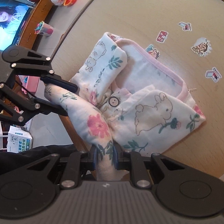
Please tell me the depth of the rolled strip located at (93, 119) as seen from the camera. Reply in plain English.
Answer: The estimated depth of the rolled strip located at (93, 119) from the camera is 14.2 centimetres.
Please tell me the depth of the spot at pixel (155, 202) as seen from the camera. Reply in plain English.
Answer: The estimated depth of the spot at pixel (155, 202) from the camera is 4.1 centimetres.
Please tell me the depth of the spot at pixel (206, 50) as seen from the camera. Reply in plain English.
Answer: The estimated depth of the spot at pixel (206, 50) from the camera is 11.5 centimetres.
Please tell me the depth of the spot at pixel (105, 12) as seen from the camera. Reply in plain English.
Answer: The estimated depth of the spot at pixel (105, 12) from the camera is 21.2 centimetres.
